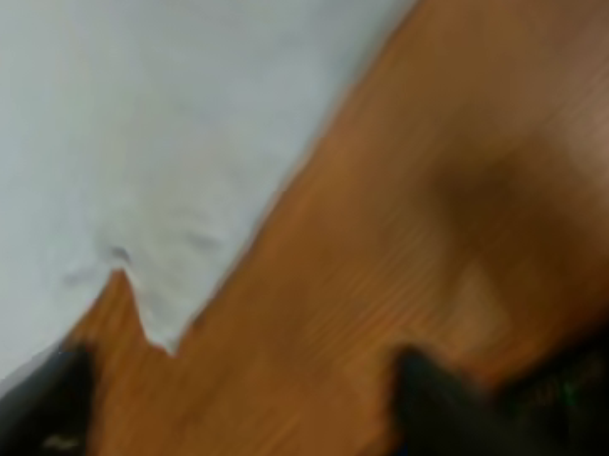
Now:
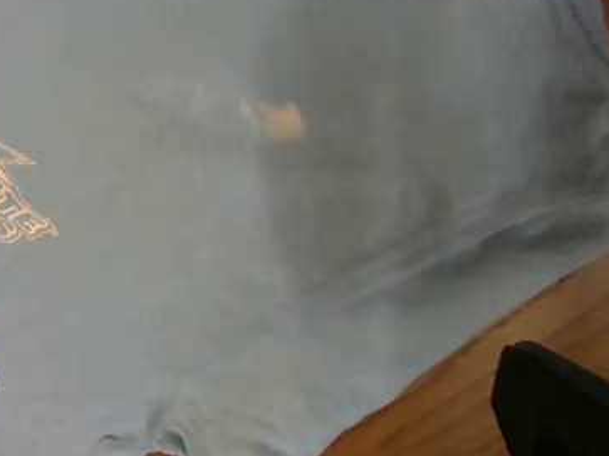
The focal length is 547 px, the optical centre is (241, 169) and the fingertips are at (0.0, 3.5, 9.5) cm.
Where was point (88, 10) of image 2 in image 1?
out of view
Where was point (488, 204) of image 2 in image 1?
out of view
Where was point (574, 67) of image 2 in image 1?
out of view
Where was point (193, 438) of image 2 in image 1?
[135, 246]
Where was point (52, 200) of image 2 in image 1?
out of view
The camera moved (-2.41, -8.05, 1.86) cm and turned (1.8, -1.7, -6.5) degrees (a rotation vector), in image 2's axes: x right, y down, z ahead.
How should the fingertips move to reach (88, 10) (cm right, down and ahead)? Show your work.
Match in image 1: out of view, so can't triangulate
Depth by eye ≈ 18.5 cm
Right of the camera = (x - centre x) · depth / focal length = (88 - 241) · 18.5 / 547 = -5.2 cm
Down from the camera = (y - centre y) · depth / focal length = (10 - 169) · 18.5 / 547 = -5.4 cm
Offset = (right, down, depth) - fingertips = (-5.2, -5.4, 18.5) - (0.0, 3.5, 9.5) = (-5.2, -8.9, 9.0) cm
Between the fingers? no
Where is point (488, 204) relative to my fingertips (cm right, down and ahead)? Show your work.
Match in image 1: out of view, so can't triangulate
Depth by eye ≈ 16.4 cm
Right of the camera = (x - centre x) · depth / focal length = (488 - 241) · 16.4 / 547 = 7.4 cm
Down from the camera = (y - centre y) · depth / focal length = (204 - 169) · 16.4 / 547 = 1.0 cm
Offset = (right, down, depth) - fingertips = (7.4, 1.0, 16.4) - (0.0, 3.5, 9.5) = (7.4, -2.5, 6.9) cm
Between the fingers? no
